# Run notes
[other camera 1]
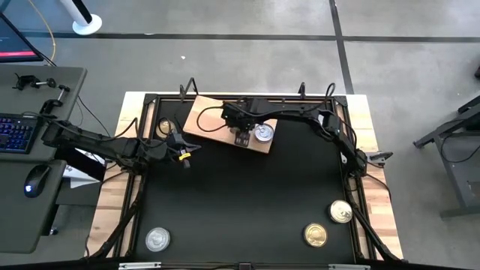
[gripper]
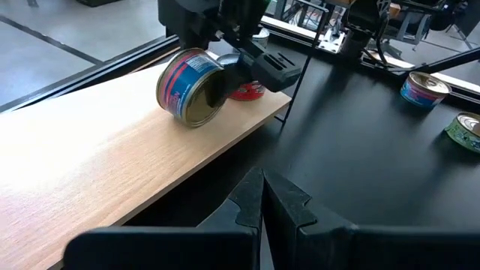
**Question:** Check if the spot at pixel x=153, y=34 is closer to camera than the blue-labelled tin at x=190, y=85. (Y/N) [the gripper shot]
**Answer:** N

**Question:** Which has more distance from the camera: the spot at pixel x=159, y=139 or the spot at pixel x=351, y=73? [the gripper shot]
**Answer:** spot at pixel x=351, y=73

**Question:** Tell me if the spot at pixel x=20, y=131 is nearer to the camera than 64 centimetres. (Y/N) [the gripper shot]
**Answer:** Y

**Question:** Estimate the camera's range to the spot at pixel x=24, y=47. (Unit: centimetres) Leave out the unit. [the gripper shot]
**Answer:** 205.2

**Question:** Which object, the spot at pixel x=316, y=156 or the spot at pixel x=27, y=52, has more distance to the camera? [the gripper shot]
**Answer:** spot at pixel x=27, y=52

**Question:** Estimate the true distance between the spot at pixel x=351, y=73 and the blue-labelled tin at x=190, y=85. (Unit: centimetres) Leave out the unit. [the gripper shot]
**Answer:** 47.2

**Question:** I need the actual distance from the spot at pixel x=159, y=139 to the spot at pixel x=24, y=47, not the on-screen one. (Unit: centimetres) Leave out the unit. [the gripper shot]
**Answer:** 260.5

